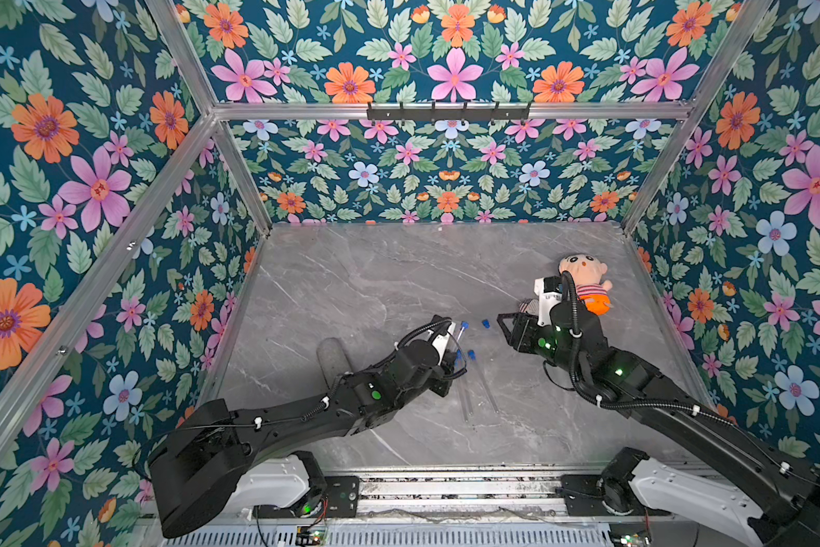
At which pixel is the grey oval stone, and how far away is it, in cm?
(333, 359), 91.0 cm
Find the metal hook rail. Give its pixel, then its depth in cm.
(402, 114), 94.2 cm
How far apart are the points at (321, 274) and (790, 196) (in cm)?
108.4
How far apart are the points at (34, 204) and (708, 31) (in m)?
1.28
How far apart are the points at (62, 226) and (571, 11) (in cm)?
100.5
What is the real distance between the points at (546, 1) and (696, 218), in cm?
64.1
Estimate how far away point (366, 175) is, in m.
1.12
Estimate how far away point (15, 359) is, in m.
0.53
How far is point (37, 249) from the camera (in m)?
0.55
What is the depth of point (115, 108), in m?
0.69
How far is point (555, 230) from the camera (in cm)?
122.6
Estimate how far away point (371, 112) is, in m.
0.93
